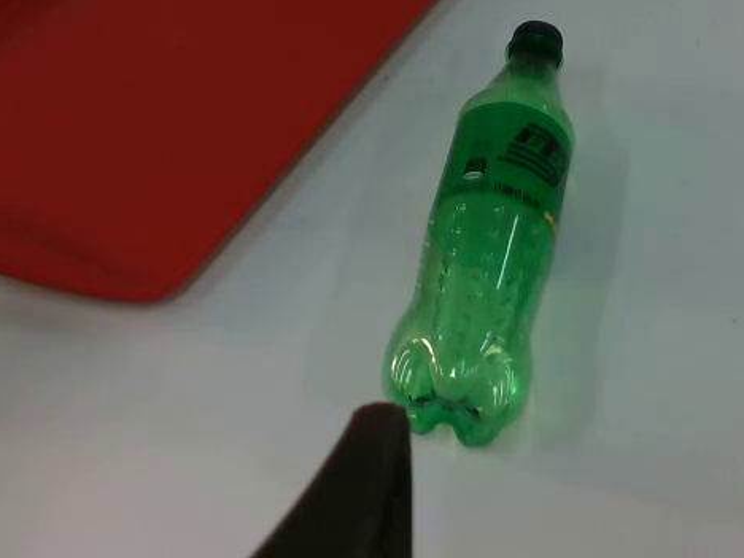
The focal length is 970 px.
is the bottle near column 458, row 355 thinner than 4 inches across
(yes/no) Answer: yes
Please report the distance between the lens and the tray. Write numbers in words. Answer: twenty-three inches
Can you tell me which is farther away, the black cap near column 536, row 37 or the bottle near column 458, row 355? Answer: the black cap
